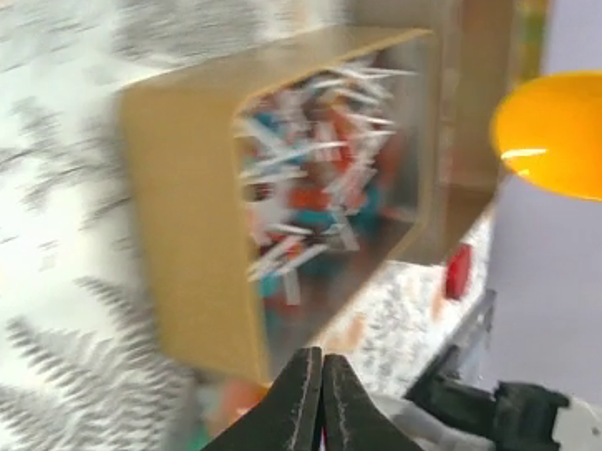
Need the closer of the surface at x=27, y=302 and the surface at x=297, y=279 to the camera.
the surface at x=27, y=302

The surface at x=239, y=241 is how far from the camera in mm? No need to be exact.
222 mm

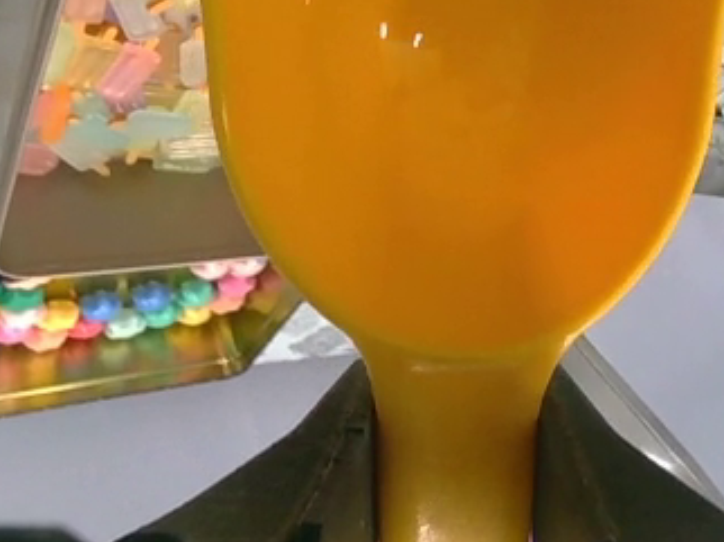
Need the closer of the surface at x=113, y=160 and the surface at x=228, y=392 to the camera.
the surface at x=113, y=160

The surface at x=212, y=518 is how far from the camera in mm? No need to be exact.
75 mm

